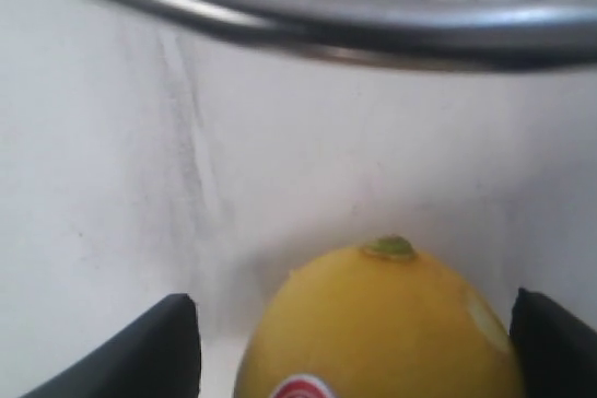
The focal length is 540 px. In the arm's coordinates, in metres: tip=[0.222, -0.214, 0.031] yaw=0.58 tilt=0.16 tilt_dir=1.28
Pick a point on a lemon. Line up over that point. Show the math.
Lemon: at (379, 364)
Spot straight below the gripper: (355, 331)
Offset right in the picture: about -0.001 m
Offset up in the picture: about 0.015 m (as if seen from straight overhead; perspective puts the point's pixel below the landing spot)
Picture right, in the arm's axes = (cos(yaw), sin(yaw)) = (cos(0.58), sin(0.58)) = (0.836, 0.548)
Picture up, in the arm's axes = (-sin(yaw), cos(yaw)) = (-0.548, 0.836)
Move = offset right * picture right + offset up * picture up = -0.001 * (0.836, 0.548) + 0.015 * (-0.548, 0.836) = (-0.009, 0.012) m
Goal = tip + move = (0.222, -0.214) + (-0.009, 0.012) = (0.213, -0.202) m
Length of the move = sqrt((-0.009)^2 + 0.012^2) = 0.015 m
Lined up before moving (within 0.02 m)? 0.015 < 0.02, so yes
